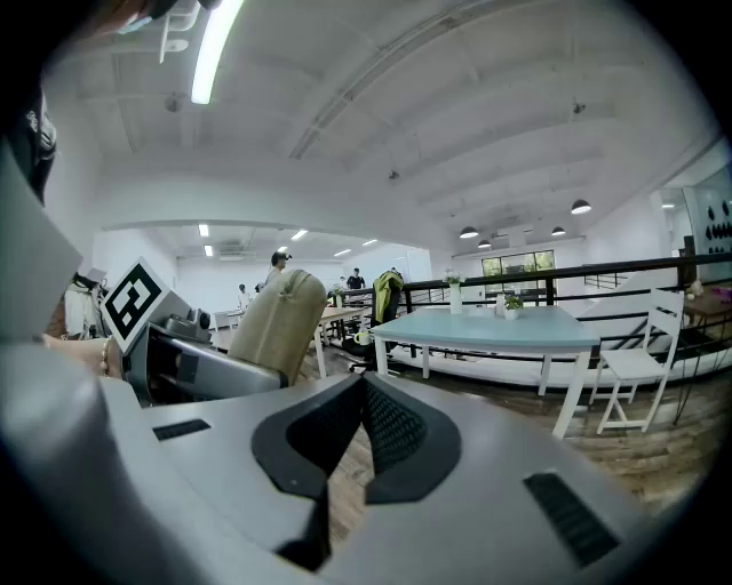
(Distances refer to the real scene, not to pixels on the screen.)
### How far is the spot at column 241, row 151 from the spot at column 383, row 232?
3.45 metres

### is the spot at column 383, row 232 further away than 7.8 metres from cam
(Y/N)
N

### Depth to the spot at column 342, row 145, please.
2.57 metres

